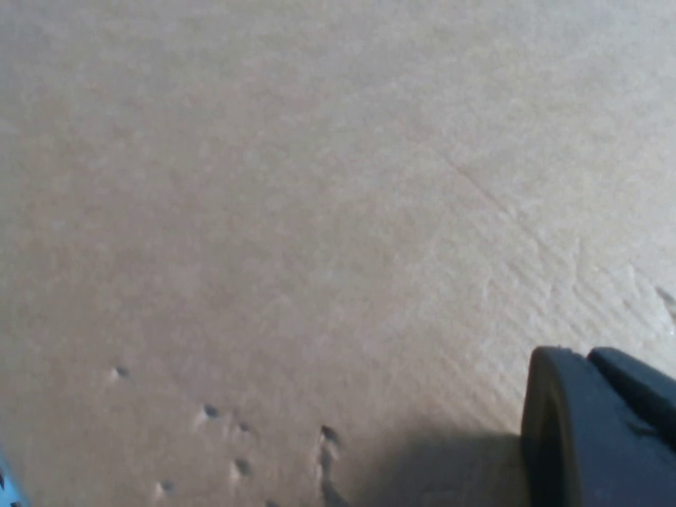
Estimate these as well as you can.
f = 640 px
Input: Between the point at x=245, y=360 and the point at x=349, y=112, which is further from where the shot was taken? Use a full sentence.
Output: Of the point at x=349, y=112 and the point at x=245, y=360, the one sitting further away is the point at x=349, y=112.
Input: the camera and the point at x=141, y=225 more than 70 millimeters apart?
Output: Yes
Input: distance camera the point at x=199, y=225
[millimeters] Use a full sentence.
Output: From the lens, the point at x=199, y=225 is about 133 millimeters away.
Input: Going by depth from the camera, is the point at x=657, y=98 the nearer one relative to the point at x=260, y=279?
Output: No
